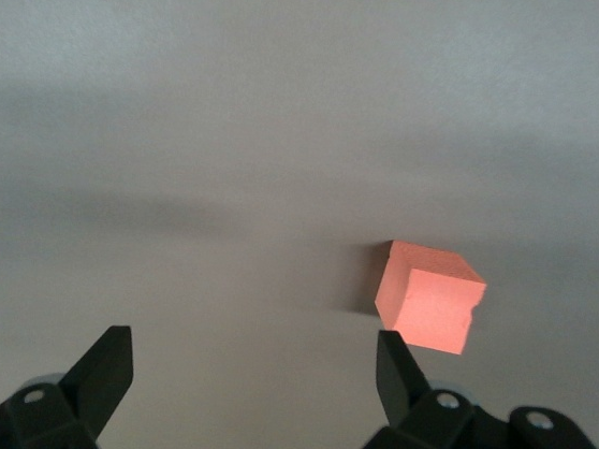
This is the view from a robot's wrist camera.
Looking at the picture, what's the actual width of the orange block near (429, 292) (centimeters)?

about 7.4 cm

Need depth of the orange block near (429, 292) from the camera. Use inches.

about 12.2 in

